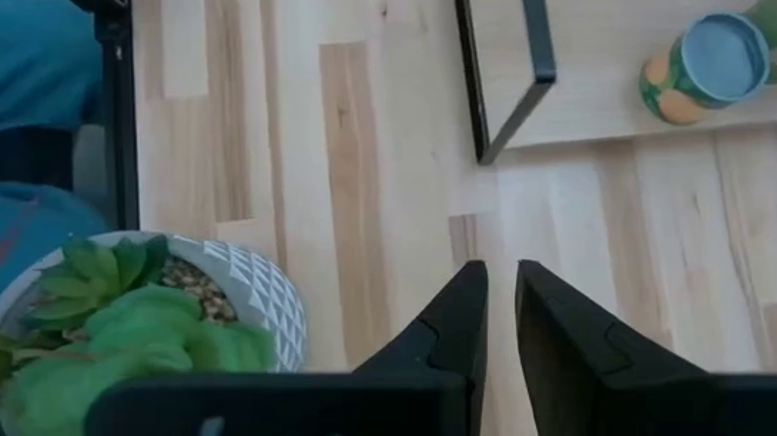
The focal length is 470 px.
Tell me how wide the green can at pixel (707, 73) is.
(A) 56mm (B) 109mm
A
